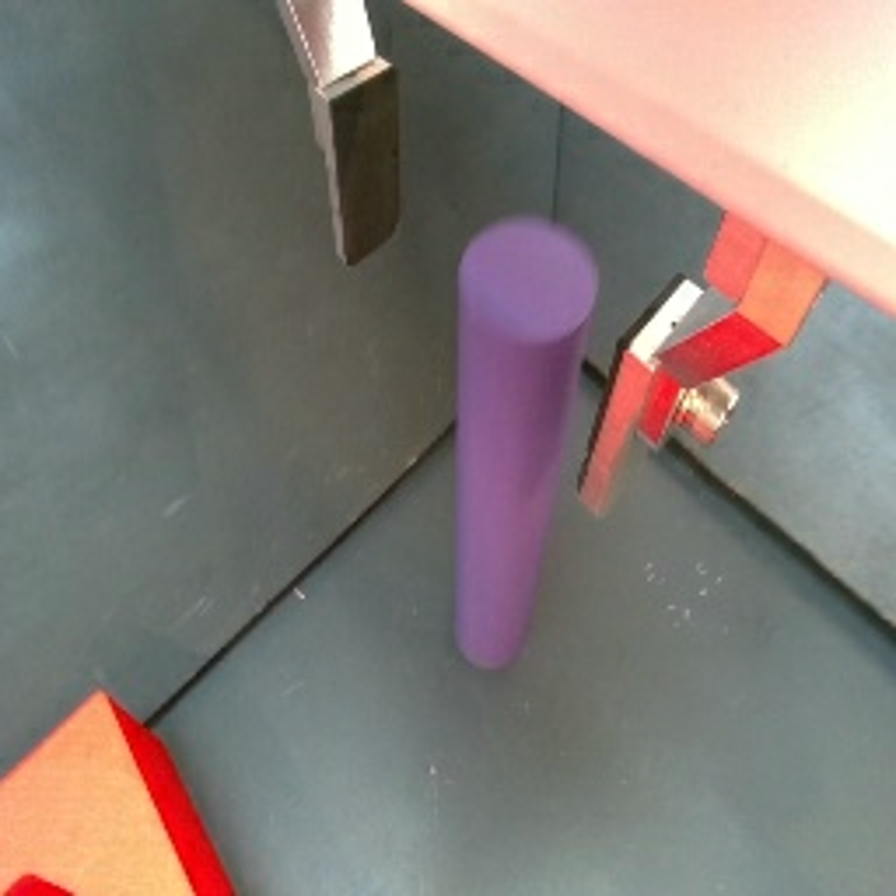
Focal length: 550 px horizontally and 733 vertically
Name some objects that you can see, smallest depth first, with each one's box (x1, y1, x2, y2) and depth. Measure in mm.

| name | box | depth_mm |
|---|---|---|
| purple cylinder | [455, 217, 598, 668] | 127 |
| red block | [0, 693, 234, 896] | 171 |

